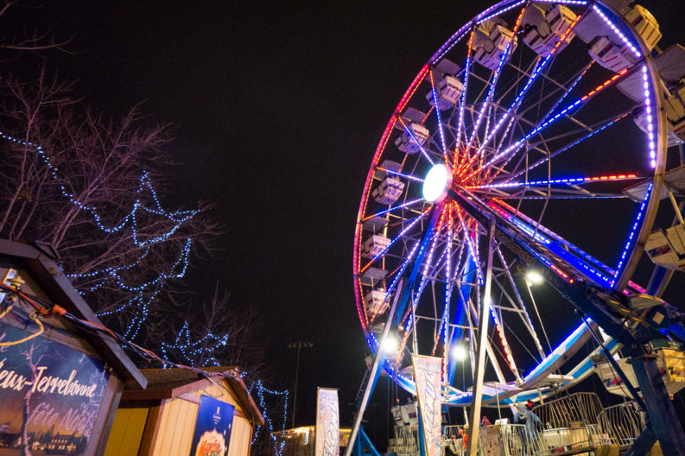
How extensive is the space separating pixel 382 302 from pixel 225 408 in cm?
838

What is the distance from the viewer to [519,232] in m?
9.48

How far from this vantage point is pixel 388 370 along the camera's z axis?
17.2 metres

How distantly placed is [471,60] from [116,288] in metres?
13.6

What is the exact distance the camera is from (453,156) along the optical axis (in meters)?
13.0

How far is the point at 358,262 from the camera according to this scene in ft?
56.5

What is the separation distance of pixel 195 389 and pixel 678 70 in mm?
11807

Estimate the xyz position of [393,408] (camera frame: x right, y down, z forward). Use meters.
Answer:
(2.30, 7.76, 17.62)

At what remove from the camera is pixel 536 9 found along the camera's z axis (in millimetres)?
10958

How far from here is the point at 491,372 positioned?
1015 inches

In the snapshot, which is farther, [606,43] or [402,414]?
[402,414]

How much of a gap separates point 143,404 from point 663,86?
1160cm

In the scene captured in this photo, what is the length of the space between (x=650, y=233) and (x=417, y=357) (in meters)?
5.24

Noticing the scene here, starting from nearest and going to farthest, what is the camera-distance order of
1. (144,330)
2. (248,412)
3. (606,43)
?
(606,43) → (248,412) → (144,330)

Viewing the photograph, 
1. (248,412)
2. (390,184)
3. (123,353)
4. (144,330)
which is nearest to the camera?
(123,353)

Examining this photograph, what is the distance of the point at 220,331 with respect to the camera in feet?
76.9

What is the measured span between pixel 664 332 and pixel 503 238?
379cm

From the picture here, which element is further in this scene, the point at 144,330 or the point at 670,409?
the point at 144,330

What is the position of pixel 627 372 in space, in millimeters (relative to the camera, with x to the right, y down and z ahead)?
(7590, 3833, 10189)

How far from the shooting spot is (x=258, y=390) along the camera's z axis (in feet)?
91.5

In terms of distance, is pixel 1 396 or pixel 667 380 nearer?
pixel 1 396

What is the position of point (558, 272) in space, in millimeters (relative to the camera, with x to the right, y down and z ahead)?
(4664, 951, 8315)

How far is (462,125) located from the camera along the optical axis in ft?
41.9
